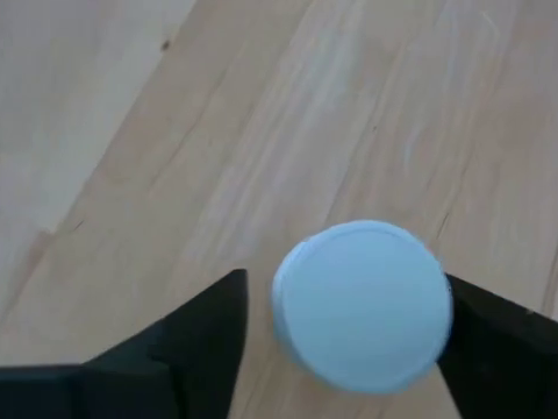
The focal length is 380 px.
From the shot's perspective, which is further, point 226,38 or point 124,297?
point 226,38

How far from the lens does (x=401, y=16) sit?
18.8 centimetres

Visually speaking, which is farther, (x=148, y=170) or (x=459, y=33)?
(x=459, y=33)

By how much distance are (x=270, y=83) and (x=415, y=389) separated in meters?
0.146

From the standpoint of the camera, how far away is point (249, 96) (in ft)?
0.569

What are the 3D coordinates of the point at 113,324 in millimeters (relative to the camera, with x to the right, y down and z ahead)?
(-64, 45, 148)

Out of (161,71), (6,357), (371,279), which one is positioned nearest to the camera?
(371,279)

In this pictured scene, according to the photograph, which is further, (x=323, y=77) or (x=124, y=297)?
(x=323, y=77)

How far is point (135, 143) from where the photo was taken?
16.6cm

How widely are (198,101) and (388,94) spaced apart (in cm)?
8.9

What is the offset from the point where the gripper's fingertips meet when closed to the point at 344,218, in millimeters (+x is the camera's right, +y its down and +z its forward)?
(14, -16, 53)

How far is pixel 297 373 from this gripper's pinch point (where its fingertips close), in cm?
5.8

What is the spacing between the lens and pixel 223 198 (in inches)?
6.37

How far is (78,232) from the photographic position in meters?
0.156

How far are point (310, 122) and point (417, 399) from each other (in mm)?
125

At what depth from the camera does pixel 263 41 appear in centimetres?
18.1

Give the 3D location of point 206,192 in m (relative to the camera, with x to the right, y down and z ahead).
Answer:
(-0.031, -0.007, 0.162)

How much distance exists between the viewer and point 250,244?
0.158 meters

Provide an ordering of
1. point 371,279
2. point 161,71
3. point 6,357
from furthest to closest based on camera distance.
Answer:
point 161,71 > point 6,357 > point 371,279

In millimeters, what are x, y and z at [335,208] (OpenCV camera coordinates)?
(25, 0, 163)

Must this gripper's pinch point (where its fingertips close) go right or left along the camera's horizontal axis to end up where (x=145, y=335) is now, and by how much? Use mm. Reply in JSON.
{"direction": "left", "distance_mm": 39}

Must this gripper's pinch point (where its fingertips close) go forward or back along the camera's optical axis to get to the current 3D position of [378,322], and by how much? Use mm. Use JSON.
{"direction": "back", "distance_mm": 33}

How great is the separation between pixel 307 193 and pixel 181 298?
6.8cm

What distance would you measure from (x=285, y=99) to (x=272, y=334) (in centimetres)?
10.3

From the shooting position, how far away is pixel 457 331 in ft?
0.270

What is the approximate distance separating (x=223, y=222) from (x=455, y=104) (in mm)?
123

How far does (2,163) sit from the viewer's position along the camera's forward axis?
16.1cm
